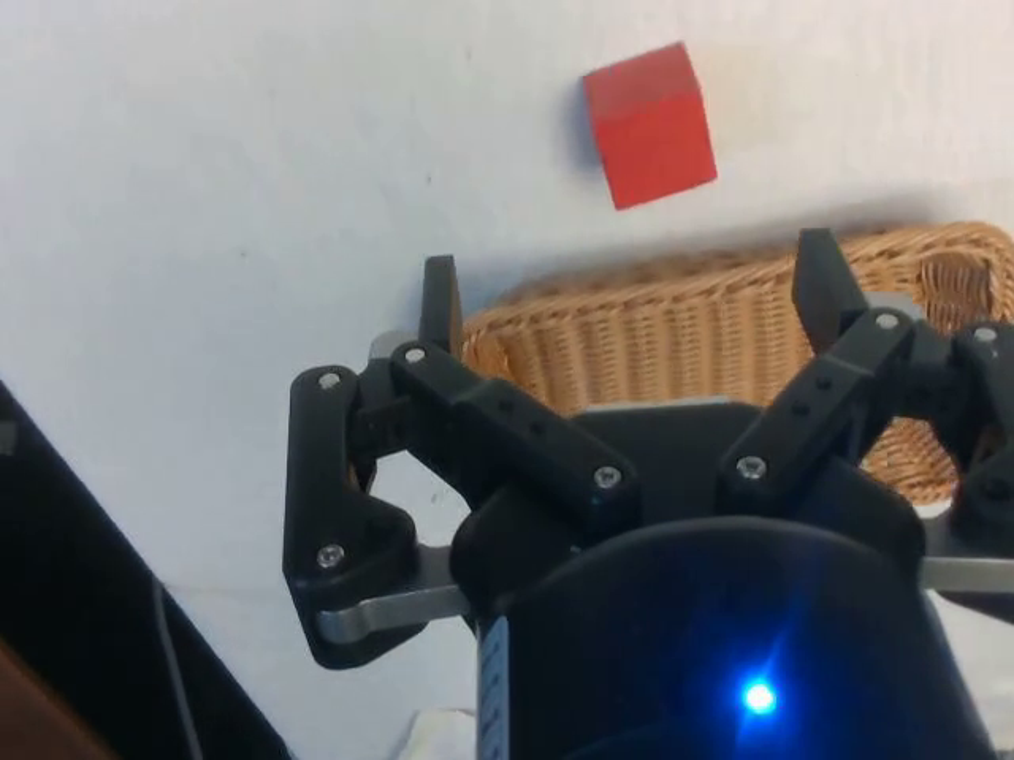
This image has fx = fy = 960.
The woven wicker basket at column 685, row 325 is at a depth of 553 millimeters.
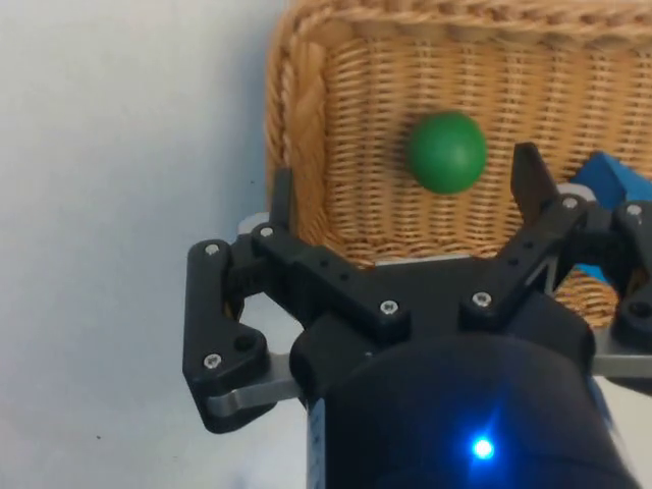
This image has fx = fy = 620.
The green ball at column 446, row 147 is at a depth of 328 millimeters.
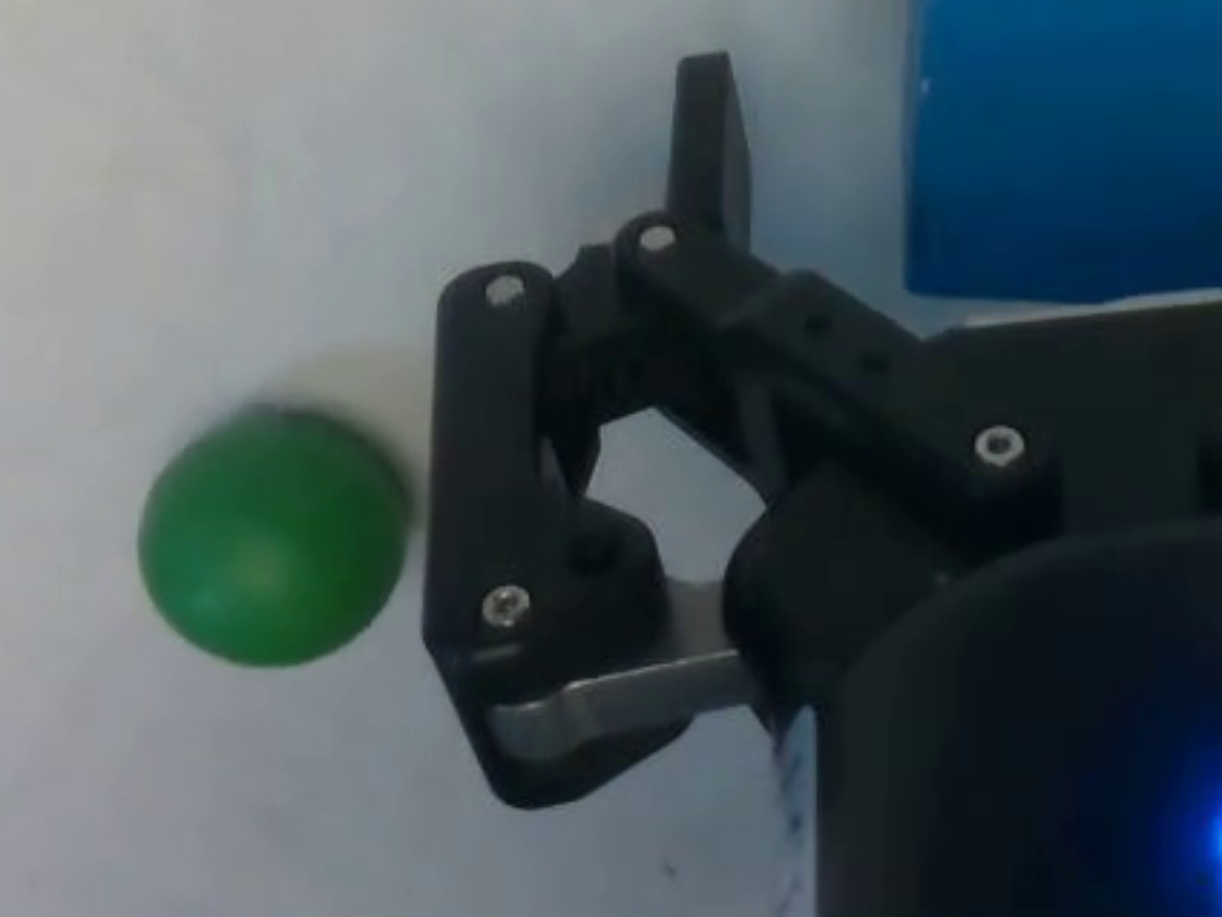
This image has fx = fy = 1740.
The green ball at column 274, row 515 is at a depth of 291 millimeters.
